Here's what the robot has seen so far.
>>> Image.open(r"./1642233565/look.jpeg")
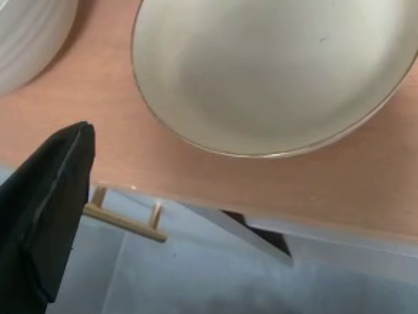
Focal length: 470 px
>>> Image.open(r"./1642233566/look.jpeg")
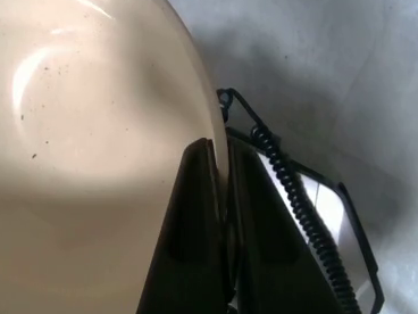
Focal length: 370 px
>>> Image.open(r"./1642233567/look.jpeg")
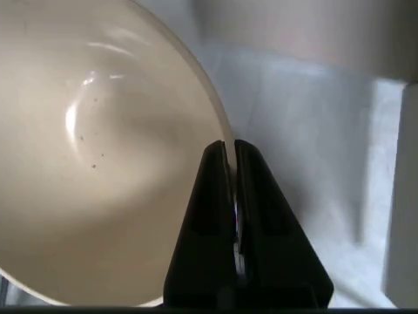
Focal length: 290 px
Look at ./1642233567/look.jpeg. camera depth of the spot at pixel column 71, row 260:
166 millimetres
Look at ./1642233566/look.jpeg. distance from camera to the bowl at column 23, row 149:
187 millimetres
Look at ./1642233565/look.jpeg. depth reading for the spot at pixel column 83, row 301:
999 millimetres
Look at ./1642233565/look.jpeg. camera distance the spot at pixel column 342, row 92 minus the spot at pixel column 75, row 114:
-52 millimetres
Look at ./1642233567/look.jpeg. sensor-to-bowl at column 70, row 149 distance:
184 millimetres
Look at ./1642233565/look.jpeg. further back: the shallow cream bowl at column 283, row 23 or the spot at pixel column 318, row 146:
The shallow cream bowl at column 283, row 23
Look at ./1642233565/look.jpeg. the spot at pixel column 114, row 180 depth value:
259 millimetres
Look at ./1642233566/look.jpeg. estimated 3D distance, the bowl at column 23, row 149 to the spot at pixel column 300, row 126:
546 millimetres
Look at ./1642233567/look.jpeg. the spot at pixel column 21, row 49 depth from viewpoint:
158 millimetres
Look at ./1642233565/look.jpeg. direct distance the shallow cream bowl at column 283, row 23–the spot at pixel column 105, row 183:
134 millimetres
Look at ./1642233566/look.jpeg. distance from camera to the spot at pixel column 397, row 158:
623 millimetres
